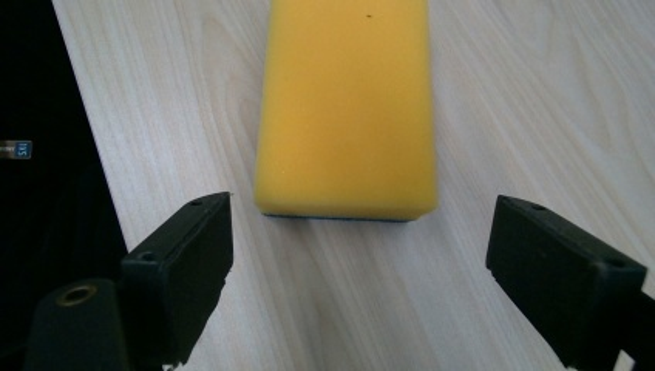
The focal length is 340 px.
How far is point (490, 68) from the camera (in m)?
0.182
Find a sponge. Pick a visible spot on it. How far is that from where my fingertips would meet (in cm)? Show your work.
Where the fingertips would meet: at (353, 204), depth ≈ 11.2 cm
Sponge: at (346, 153), depth ≈ 12.8 cm
Ahead = object depth - fingertip depth = 12.8 - 11.2 = 1.6 cm
Right of the fingertips ≈ -0.1 cm
Down from the fingertips ≈ -1.8 cm
Total distance = √(ahead² + right² + down²) = √(1.6² + (-0.1)² + (-1.8)²) = 2.4 cm
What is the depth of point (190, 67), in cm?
16.9
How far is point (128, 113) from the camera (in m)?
0.161
